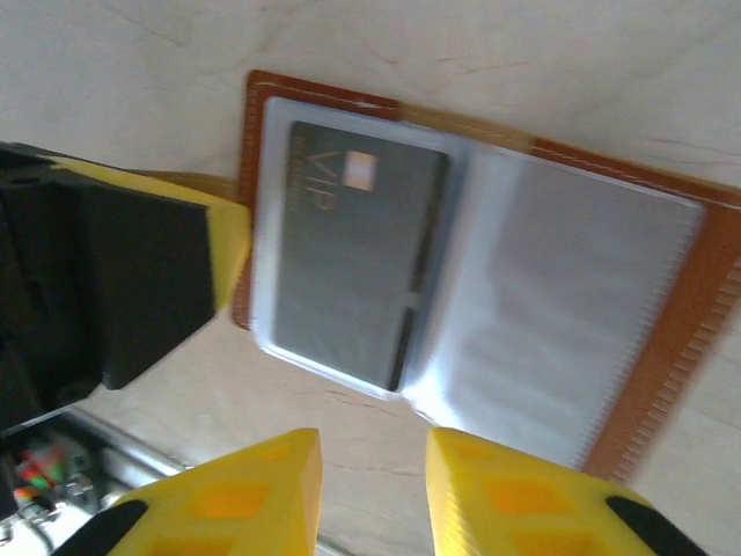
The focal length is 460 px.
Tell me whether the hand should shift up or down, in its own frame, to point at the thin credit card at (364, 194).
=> up
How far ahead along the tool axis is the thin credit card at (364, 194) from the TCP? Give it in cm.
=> 7.4 cm
